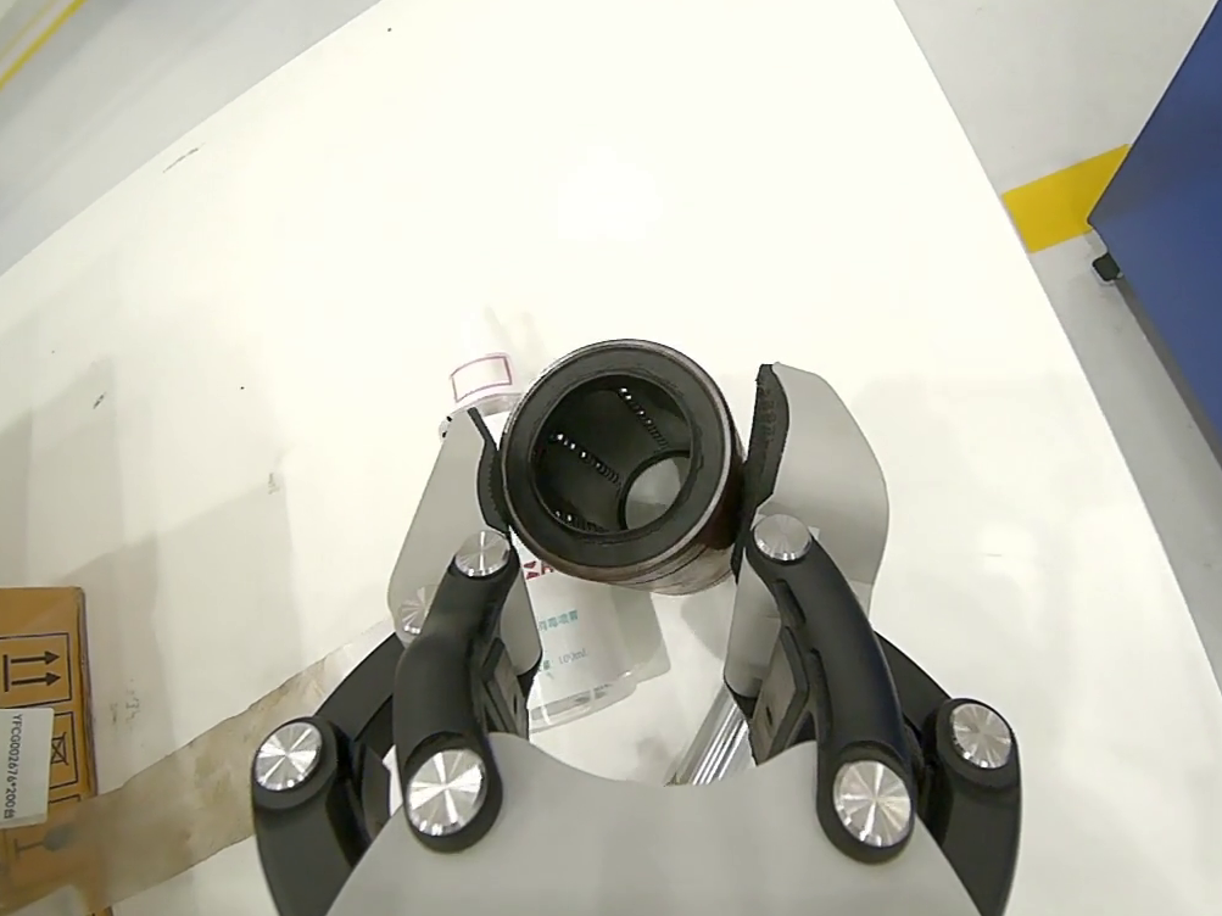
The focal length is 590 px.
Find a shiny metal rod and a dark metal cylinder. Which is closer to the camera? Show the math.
Shiny metal rod: at (721, 749), depth ≈ 16.0 cm
Dark metal cylinder: at (581, 431), depth ≈ 12.5 cm
Depths: 12.5 < 16.0
Answer: dark metal cylinder
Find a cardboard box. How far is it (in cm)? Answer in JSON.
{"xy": [28, 664], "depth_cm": 24.8}
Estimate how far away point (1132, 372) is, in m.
0.762
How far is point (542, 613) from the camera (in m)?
0.157
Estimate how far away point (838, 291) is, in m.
0.188
